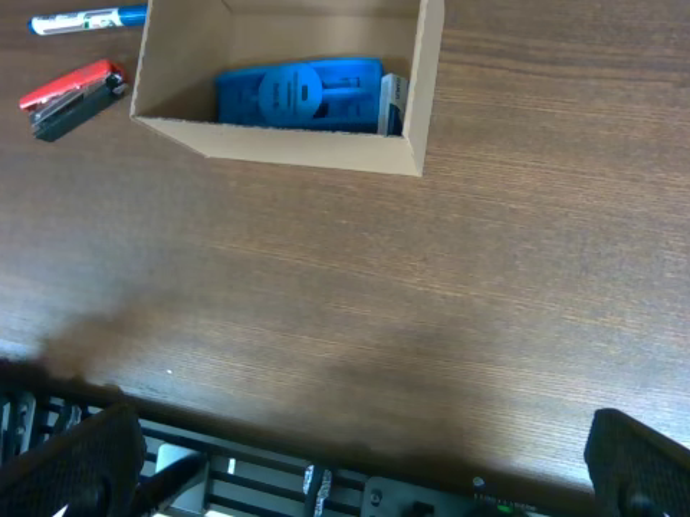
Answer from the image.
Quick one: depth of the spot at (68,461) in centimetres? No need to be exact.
~7 centimeters.
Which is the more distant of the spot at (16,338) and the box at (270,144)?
The spot at (16,338).
